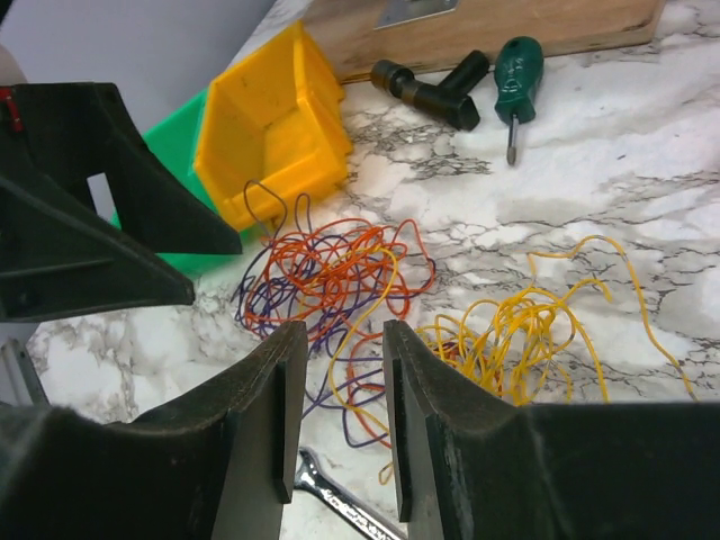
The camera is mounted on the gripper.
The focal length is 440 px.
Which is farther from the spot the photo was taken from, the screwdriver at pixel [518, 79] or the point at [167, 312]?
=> point at [167, 312]
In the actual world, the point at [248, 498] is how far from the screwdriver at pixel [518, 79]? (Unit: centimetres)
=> 30.6
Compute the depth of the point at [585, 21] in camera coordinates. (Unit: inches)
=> 12.2
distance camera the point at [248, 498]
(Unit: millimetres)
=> 81
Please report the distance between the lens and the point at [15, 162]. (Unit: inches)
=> 7.2
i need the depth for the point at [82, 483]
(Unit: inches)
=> 1.6
